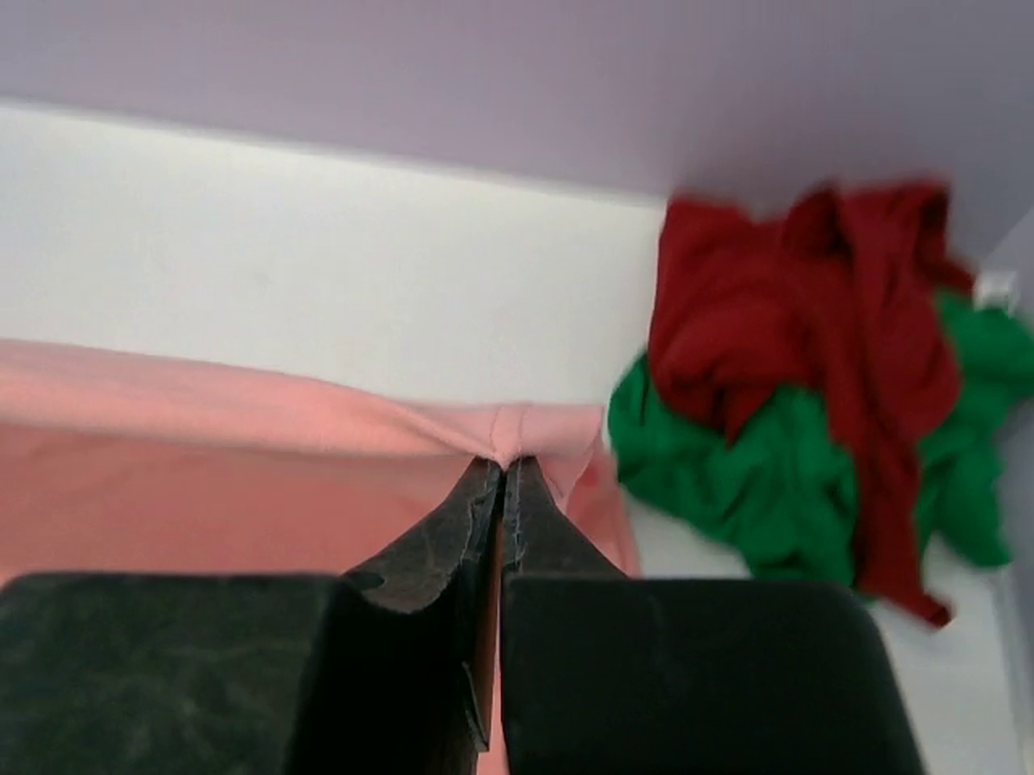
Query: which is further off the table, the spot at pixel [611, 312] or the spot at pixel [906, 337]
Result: the spot at pixel [906, 337]
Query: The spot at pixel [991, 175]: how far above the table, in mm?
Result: 61 mm
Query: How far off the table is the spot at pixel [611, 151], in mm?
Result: 27 mm
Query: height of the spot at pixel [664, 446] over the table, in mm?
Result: 25 mm
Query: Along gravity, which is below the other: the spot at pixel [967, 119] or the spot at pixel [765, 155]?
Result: the spot at pixel [765, 155]
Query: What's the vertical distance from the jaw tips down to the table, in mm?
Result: 233 mm
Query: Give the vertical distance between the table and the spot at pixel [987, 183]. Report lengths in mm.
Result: 54 mm
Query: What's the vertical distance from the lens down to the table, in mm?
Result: 373 mm
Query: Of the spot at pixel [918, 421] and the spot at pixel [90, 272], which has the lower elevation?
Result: the spot at pixel [90, 272]
